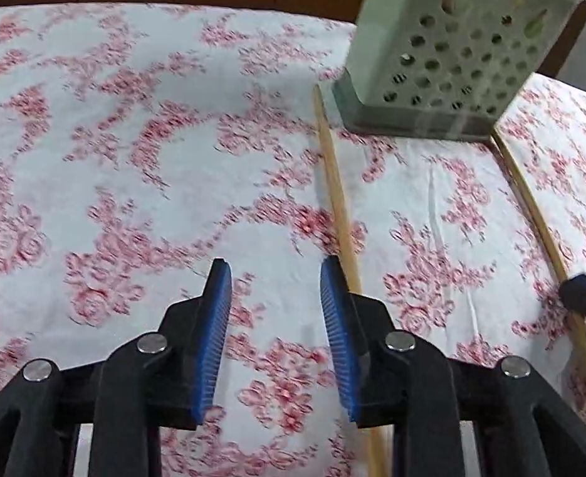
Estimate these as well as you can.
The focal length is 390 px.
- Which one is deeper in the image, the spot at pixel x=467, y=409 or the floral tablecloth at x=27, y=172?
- The floral tablecloth at x=27, y=172.
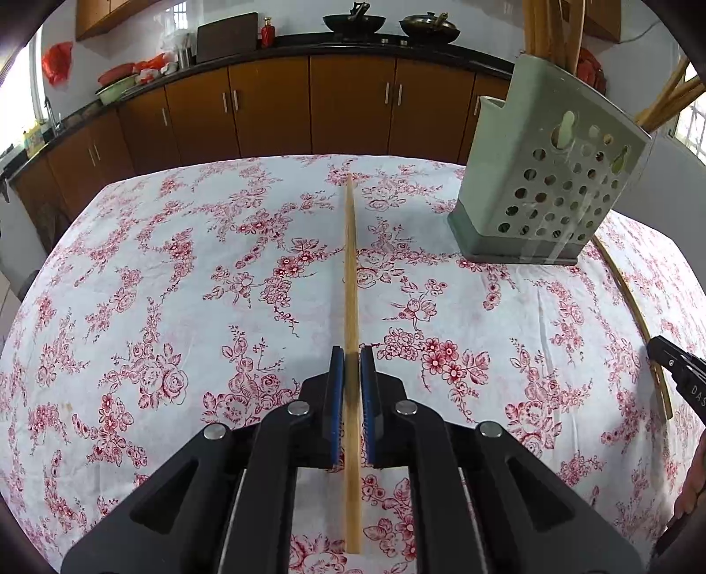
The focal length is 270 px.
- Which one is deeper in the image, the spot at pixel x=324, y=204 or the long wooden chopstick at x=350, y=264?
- The spot at pixel x=324, y=204.
